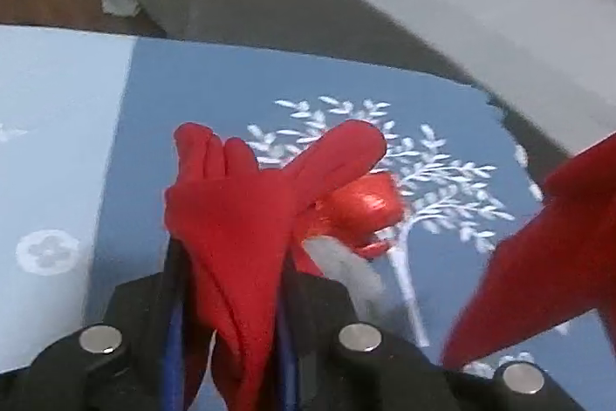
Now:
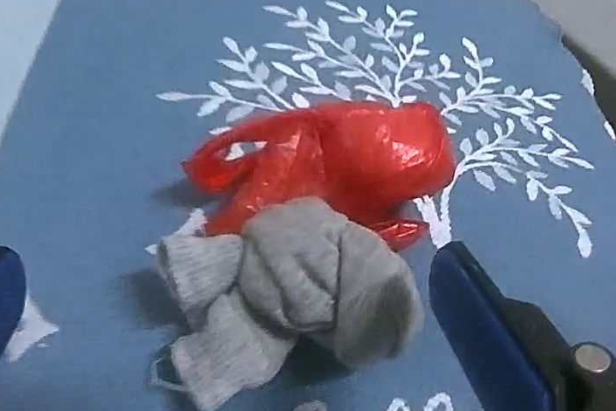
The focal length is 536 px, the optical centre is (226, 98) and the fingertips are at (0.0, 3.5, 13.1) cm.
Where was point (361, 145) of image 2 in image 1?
[346, 200]
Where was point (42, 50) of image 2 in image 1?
[119, 124]
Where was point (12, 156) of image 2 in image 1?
[113, 204]
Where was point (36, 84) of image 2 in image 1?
[120, 150]
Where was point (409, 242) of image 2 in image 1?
[377, 262]
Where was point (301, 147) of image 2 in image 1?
[307, 202]
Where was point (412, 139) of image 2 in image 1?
[378, 194]
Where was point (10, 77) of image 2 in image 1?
[99, 146]
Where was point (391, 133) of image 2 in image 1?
[364, 191]
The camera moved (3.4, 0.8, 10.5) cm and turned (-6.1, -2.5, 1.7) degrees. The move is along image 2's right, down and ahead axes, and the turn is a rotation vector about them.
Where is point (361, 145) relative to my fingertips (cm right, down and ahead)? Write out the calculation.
Same point in image 1: (346, 200)
Lens distortion: too large to triangulate
Depth by eye ≈ 16.5 cm
Right of the camera ≈ 4.3 cm
Down from the camera ≈ 1.5 cm
From the fingertips = (right, down, depth) - fingertips = (4.3, 1.5, 16.5) - (0.0, 3.5, 13.1) = (4.3, -2.0, 3.4) cm
Between the fingers? no
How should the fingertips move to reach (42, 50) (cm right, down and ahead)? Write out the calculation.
Same point in image 1: (119, 124)
Lens distortion: too large to triangulate
Depth by eye ≈ 25.3 cm
Right of the camera ≈ -9.1 cm
Down from the camera ≈ -2.4 cm
From the fingertips = (right, down, depth) - fingertips = (-9.1, -2.4, 25.3) - (0.0, 3.5, 13.1) = (-9.1, -5.9, 12.2) cm
Between the fingers? no
